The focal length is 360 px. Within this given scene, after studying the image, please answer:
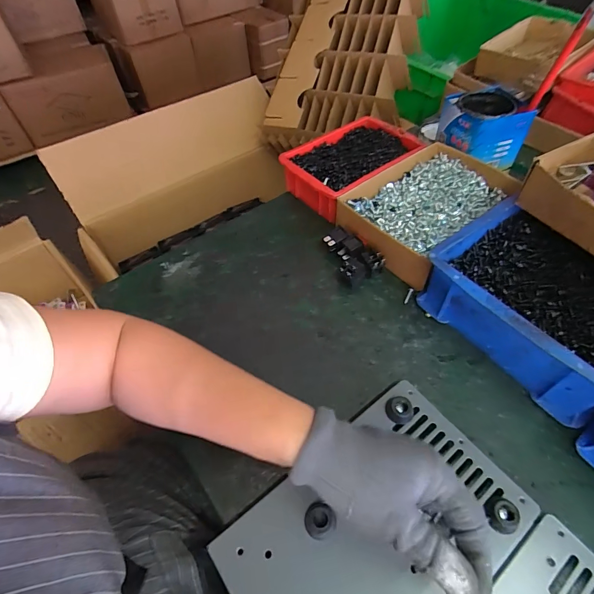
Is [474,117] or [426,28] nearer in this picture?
[474,117]

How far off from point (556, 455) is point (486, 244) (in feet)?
0.74

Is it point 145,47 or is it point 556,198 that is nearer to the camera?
point 556,198

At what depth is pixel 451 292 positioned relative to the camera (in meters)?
0.39

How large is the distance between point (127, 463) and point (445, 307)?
0.41m

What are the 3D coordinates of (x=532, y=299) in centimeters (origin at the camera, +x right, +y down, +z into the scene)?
(26.4, 0.3, 40.6)

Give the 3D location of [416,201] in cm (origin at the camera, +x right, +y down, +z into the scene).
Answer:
(17.3, -13.7, 52.2)

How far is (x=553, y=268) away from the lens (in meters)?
0.41

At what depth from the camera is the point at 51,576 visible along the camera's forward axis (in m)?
0.19

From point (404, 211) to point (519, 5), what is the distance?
3.584ft

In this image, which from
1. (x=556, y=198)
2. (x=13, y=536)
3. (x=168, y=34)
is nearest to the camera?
(x=13, y=536)

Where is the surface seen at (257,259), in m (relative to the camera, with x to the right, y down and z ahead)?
(-0.055, -0.051, 0.500)

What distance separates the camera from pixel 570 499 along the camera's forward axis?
311 mm

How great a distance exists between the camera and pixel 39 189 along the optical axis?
187.8 centimetres

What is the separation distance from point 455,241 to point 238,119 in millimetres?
661

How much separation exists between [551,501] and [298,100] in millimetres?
802

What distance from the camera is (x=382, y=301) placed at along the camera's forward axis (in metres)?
0.45

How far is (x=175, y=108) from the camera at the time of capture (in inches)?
32.48

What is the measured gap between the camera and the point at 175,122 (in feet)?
2.69

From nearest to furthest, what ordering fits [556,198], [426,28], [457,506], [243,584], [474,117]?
[457,506] < [243,584] < [556,198] < [474,117] < [426,28]

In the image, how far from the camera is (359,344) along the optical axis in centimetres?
41.1

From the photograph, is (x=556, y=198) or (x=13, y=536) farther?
(x=556, y=198)

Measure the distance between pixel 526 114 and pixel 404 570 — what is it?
1.903 ft
